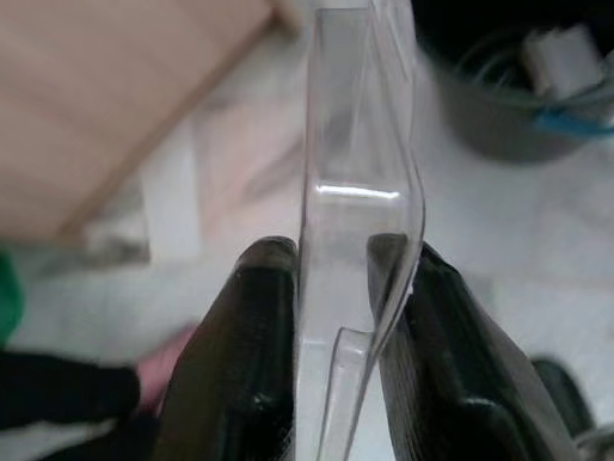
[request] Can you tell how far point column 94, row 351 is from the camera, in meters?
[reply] 0.85m
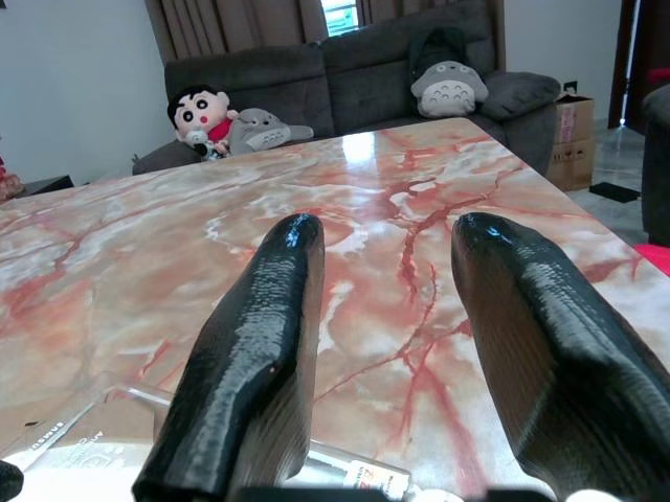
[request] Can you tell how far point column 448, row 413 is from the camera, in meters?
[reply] 0.19m
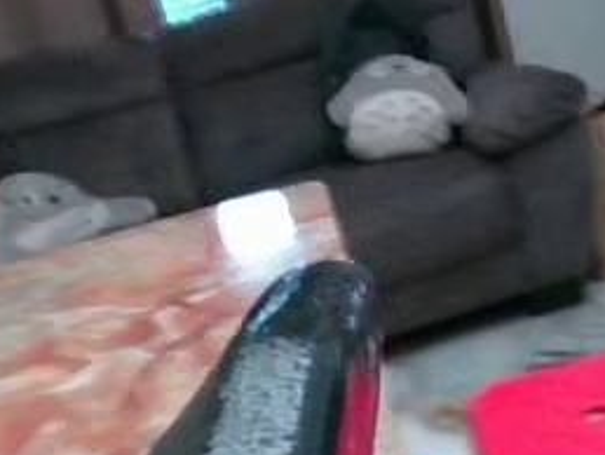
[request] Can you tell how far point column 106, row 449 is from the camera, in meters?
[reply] 0.52m
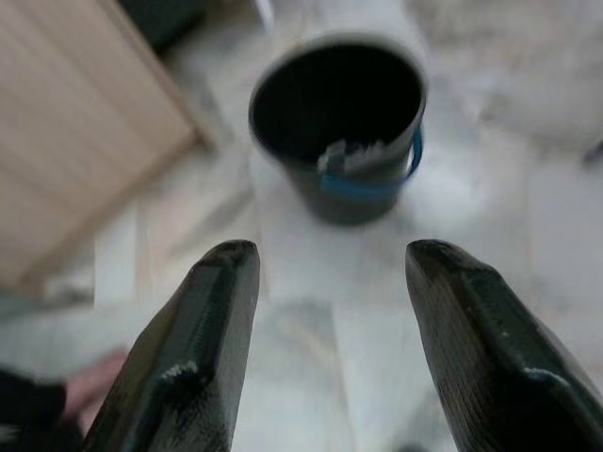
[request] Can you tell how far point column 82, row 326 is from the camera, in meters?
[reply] 0.86m
